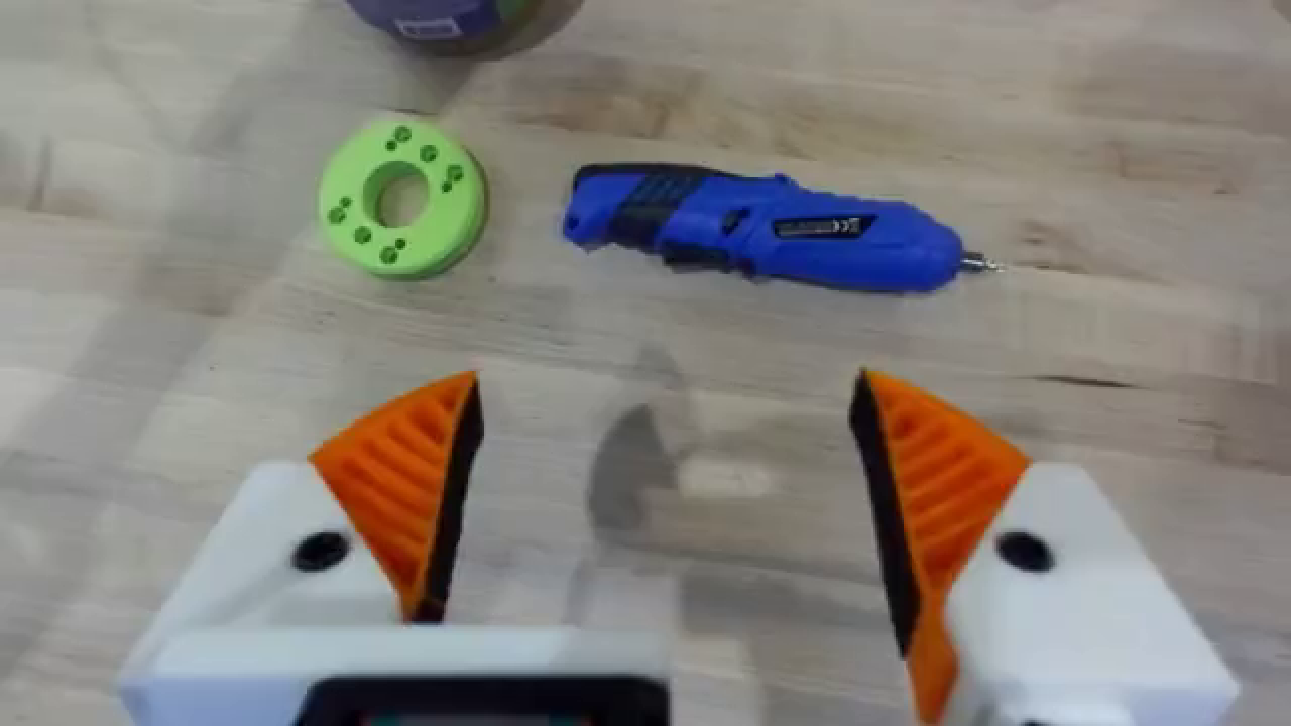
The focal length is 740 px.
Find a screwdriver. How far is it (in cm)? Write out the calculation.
Position in the image: (767, 226)
Edge pixels: (772, 279), (785, 175)
Size in pixels = √((785 - 772)² + (279 - 175)²) = 105 px
Actual size ≈ 5.0 cm
Depth = focal length × actual size / size in pixels = 740 × 5.0 / 105 = 35.2 cm
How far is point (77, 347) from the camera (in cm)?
42.4
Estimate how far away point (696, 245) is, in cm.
34.9
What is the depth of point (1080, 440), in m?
0.39
